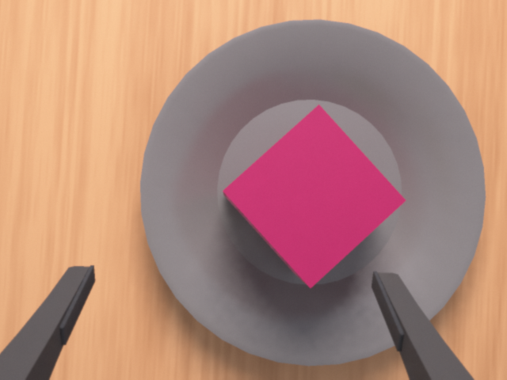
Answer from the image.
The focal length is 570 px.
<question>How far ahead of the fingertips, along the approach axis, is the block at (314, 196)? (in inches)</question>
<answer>The remaining forward travel before the fingers are even with the block at (314, 196) is 3.6 in.</answer>
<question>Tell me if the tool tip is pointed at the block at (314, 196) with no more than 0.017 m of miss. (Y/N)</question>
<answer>N</answer>
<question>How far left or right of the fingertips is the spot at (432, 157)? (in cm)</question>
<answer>The side offset from the fingertips to the spot at (432, 157) works out to 9.6 cm right.</answer>
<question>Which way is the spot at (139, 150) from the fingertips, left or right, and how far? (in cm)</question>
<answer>The lateral shift required before the jaws line up with the spot at (139, 150) is 5.0 cm left.</answer>
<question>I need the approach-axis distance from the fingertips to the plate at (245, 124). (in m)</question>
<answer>Along the gripper's pointing direction, the plate at (245, 124) lies ahead of the fingertips by 0.156 m.</answer>
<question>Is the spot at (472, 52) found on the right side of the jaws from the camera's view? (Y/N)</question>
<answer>Y</answer>
